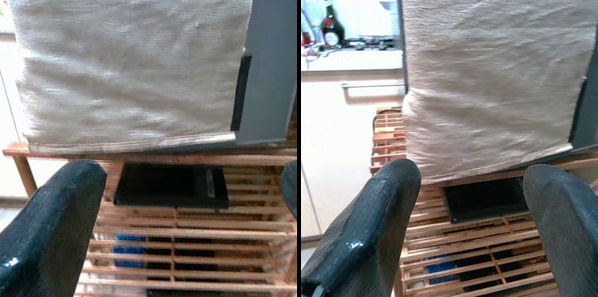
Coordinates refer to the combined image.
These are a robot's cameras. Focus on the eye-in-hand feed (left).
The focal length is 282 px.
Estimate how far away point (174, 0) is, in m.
0.338
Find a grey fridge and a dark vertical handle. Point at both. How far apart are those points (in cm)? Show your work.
Grey fridge: pixel (279, 62), depth ~ 39.8 cm
Dark vertical handle: pixel (242, 92), depth ~ 40.9 cm
Difference across the image ~ 6.4 cm
Depth difference = 40.9 - 39.8 = 1.1 cm
Total distance = sqrt(difference across the image**2 + depth difference**2) = sqrt(6.4**2 + 1.1**2) = 6.5 cm
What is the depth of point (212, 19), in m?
0.353
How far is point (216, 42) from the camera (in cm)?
36.8
